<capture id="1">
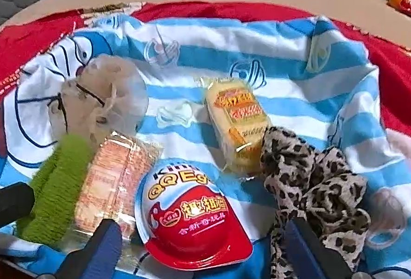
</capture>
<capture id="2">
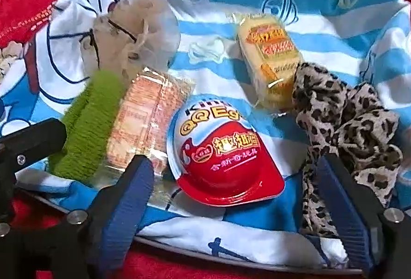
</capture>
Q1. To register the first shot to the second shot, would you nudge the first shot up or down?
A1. up

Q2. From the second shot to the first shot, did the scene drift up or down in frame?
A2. down

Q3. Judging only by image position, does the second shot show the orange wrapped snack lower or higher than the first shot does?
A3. higher

